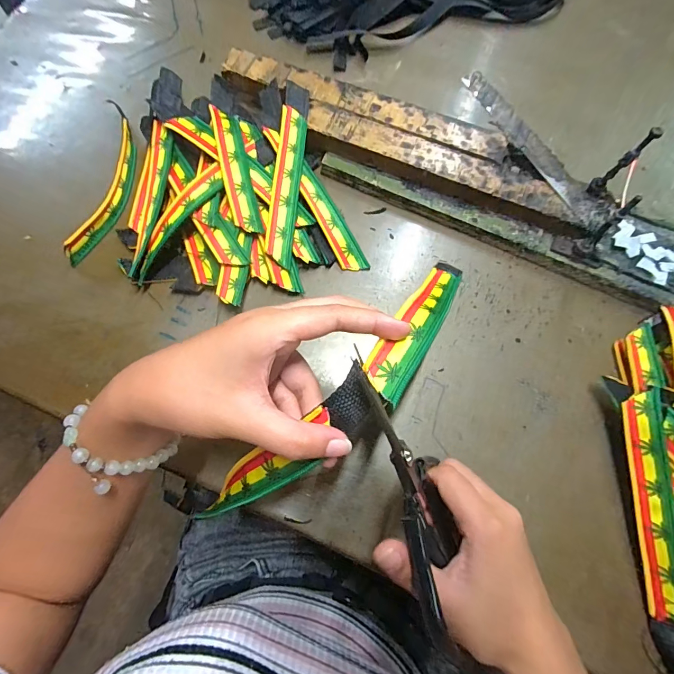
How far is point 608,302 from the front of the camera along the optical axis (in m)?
0.384

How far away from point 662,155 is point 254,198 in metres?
0.480

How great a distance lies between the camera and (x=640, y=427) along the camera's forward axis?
31.0cm

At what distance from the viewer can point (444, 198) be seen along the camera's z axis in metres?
0.400

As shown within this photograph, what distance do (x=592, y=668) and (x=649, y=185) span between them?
479mm

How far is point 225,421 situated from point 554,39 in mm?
656

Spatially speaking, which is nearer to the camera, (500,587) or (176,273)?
(500,587)

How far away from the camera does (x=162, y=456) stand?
0.235 meters

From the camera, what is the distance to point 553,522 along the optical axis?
1.057ft

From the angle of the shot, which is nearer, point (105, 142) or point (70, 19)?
point (105, 142)

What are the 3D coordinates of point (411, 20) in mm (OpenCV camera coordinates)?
(98, -417, 490)

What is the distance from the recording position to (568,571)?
1.020 feet

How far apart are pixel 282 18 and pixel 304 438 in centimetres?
56.1

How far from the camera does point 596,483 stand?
1.084 ft

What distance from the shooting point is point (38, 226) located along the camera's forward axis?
40.2cm

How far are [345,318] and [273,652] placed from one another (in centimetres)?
19.9

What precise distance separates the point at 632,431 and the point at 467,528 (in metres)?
0.200

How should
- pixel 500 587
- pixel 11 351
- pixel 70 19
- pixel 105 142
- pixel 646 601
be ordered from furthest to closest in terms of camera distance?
pixel 70 19 > pixel 105 142 > pixel 11 351 > pixel 646 601 > pixel 500 587

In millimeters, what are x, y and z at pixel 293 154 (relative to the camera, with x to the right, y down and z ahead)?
(-45, -186, 381)

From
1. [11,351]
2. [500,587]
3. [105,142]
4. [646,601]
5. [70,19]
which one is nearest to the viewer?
[500,587]

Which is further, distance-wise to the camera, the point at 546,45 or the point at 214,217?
the point at 546,45

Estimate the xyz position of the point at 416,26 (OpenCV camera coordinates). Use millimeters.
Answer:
(106, -412, 493)

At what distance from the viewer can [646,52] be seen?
50.0cm
